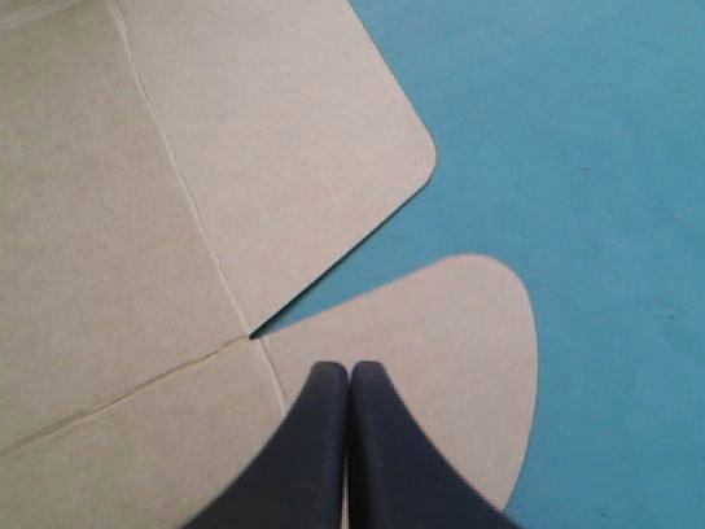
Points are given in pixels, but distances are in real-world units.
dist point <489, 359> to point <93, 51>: 21.2 cm
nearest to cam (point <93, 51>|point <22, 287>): point <22, 287>
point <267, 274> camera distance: 23.8 cm
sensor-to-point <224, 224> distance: 24.5 cm
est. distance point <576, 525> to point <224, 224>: 15.7 cm
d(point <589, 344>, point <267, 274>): 11.6 cm
